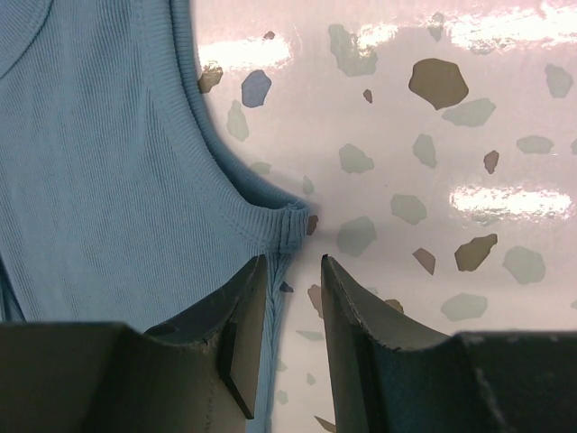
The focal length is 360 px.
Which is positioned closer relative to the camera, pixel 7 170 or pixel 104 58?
pixel 104 58

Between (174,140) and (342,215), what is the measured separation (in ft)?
0.275

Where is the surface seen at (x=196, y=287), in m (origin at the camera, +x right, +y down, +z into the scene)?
(-0.055, 0.036, 0.197)

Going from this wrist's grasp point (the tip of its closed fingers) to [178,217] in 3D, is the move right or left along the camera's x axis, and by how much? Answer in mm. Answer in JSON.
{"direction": "left", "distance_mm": 59}

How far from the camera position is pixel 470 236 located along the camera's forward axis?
0.146 m

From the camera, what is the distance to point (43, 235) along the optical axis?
0.215 m

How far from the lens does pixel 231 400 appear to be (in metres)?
0.076

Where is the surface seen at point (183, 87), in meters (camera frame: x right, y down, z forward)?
(-0.049, -0.058, 0.153)

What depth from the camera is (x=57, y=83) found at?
6.74 inches

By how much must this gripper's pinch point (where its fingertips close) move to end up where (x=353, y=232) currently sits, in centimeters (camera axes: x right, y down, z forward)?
(2.8, -1.3, 1.0)

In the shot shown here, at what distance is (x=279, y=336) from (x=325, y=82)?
0.133 meters

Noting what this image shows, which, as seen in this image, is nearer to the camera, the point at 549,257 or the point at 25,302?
the point at 549,257

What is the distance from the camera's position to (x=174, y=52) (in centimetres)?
14.7

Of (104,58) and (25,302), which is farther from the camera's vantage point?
(25,302)

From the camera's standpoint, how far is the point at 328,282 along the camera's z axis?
124 millimetres

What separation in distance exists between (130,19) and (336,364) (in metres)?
0.158

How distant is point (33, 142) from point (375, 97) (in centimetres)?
18.0

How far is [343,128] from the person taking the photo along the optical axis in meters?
0.143

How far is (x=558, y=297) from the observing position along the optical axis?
146mm

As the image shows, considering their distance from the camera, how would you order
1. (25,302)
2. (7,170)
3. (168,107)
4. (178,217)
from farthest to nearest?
(25,302)
(7,170)
(178,217)
(168,107)

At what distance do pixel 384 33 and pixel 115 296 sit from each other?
20.4 cm

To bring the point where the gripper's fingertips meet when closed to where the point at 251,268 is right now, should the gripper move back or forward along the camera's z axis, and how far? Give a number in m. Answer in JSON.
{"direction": "back", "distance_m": 0.025}

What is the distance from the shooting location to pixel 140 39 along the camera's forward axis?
15.0cm

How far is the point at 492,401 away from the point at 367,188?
0.125 m

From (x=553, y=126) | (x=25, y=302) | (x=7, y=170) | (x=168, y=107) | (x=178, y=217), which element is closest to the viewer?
(x=553, y=126)

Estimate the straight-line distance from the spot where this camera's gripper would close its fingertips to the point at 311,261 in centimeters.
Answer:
2.4

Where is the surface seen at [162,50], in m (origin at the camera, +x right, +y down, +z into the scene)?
(-0.056, -0.072, 0.147)
